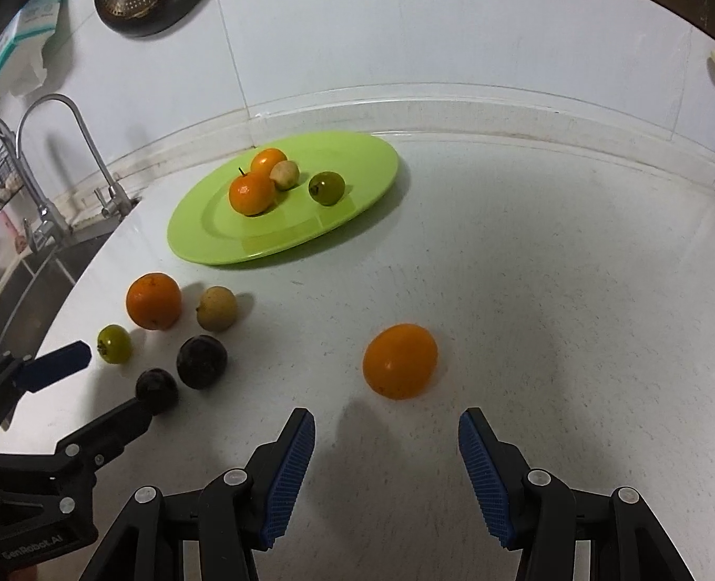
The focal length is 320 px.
distance from camera to the spot at pixel (326, 346) = 0.171 metres
the spot at pixel (410, 161) distance from lens = 0.303 metres
depth at the spot at pixel (359, 249) = 0.219 metres
true distance the spot at pixel (567, 298) to the spot at pixel (506, 110) = 0.265 metres
lens-to-spot at pixel (567, 298) distance = 0.166 metres
the spot at pixel (439, 75) camera range = 0.309 metres
